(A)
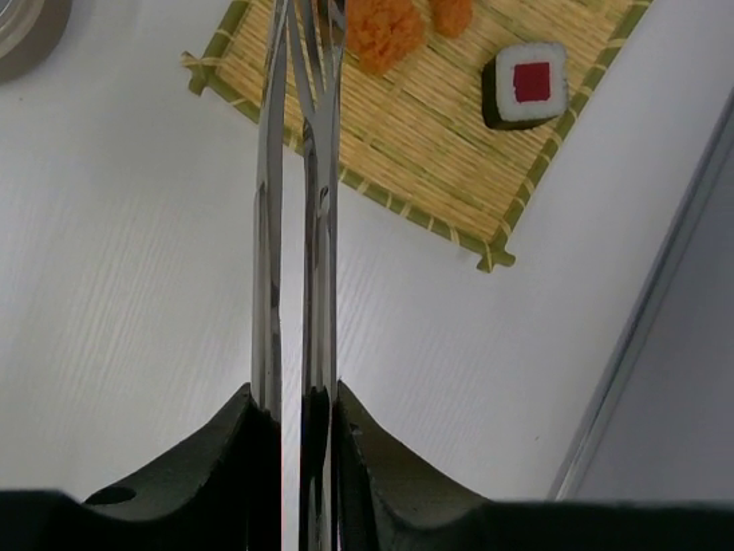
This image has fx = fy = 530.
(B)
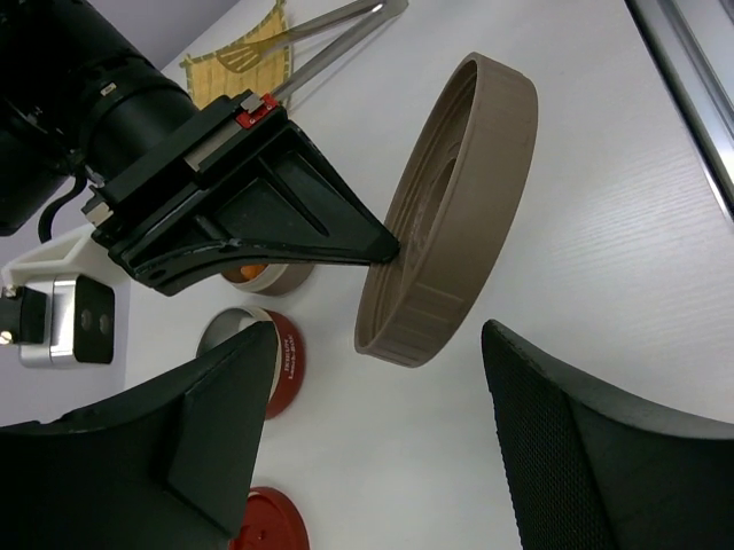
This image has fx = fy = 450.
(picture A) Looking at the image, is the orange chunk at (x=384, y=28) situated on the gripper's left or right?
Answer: For the orange chunk at (x=384, y=28), it's right.
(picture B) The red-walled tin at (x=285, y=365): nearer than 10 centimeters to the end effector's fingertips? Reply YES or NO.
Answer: NO
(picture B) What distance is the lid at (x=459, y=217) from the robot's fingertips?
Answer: About 5.3 centimeters.
